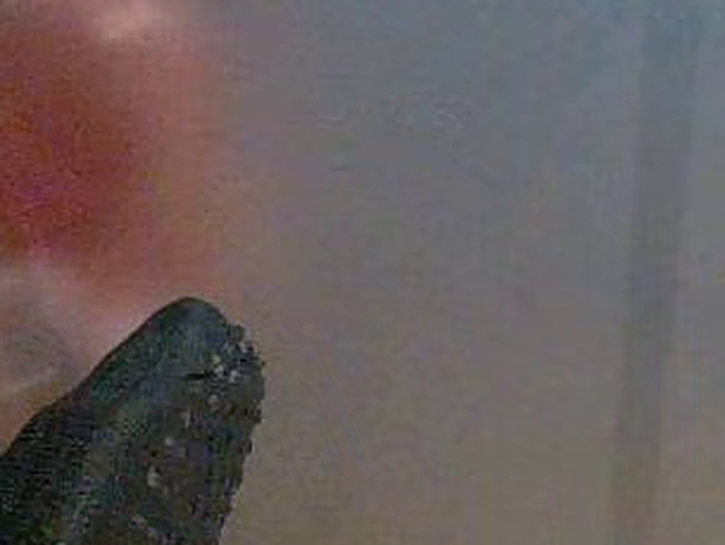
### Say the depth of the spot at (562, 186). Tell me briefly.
Seen from the camera, the spot at (562, 186) lies at a depth of 43.3 cm.

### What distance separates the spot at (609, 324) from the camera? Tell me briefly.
Along the camera's viewing axis, the spot at (609, 324) is 47.0 cm out.

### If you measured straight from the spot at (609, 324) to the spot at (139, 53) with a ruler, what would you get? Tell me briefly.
Going straight from the spot at (609, 324) to the spot at (139, 53) covers 25.8 cm.

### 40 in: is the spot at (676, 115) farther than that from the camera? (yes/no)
no

